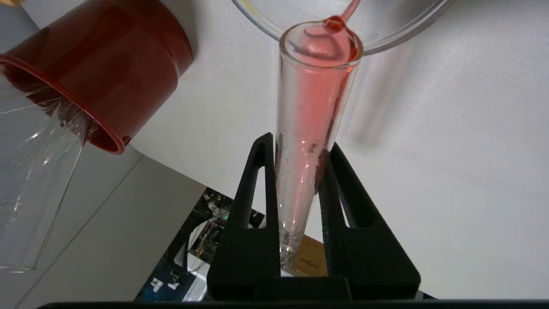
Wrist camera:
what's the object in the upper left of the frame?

It's a dark red cup lying tilted, with clear plastic at its open end.

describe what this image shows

A black gripper holds a clear tapered tube with pinkish-red contents over a white surface, with a cup, clear plastic and the rim of a clear round dish nearby.

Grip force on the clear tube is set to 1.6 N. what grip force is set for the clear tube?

1.6 N

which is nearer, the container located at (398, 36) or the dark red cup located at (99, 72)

container

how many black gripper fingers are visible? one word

Two

